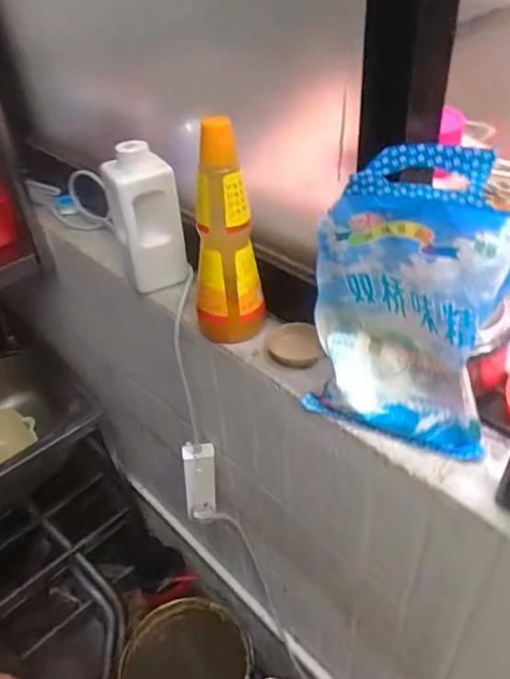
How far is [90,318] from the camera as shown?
1.103m

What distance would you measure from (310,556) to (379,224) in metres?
0.611

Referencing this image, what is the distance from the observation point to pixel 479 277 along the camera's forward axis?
44.8 centimetres

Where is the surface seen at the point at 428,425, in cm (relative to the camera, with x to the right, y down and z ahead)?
(17.6, 8.7, 55.3)

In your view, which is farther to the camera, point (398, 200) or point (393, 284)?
point (393, 284)

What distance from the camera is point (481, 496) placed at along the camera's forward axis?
0.518m

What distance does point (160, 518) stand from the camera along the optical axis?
1391mm

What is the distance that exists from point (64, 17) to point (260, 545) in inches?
39.30

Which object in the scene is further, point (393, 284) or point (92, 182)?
point (92, 182)

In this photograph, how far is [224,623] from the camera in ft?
4.484

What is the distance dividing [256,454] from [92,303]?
502 millimetres

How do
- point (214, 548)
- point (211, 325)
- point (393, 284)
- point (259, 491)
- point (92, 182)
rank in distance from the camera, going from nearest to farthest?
point (393, 284), point (211, 325), point (259, 491), point (92, 182), point (214, 548)

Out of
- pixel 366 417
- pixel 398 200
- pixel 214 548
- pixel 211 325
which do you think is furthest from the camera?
pixel 214 548

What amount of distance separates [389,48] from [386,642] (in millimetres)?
799

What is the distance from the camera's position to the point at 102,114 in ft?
3.700

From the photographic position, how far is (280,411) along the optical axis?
689mm

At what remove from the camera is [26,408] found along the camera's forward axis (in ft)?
5.403

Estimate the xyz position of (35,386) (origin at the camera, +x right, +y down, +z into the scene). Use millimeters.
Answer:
(-663, 143, 1643)

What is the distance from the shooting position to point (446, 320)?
480 millimetres

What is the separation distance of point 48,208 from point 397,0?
848 mm

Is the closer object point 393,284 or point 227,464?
point 393,284

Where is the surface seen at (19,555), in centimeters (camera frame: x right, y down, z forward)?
(-71.0, 65.2, 164.3)

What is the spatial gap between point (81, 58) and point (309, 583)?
104.0 centimetres
